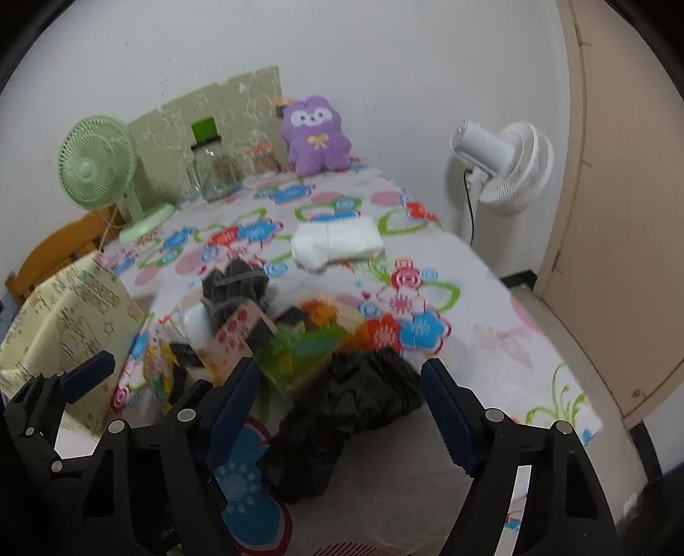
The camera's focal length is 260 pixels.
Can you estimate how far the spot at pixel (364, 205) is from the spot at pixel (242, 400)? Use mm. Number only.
322

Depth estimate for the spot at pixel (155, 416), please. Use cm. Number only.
15.2

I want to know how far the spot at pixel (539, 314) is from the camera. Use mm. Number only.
1012

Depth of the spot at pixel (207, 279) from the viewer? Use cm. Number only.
19.7

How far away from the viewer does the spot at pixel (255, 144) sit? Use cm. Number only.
57.4

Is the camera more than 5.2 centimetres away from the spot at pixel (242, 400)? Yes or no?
yes

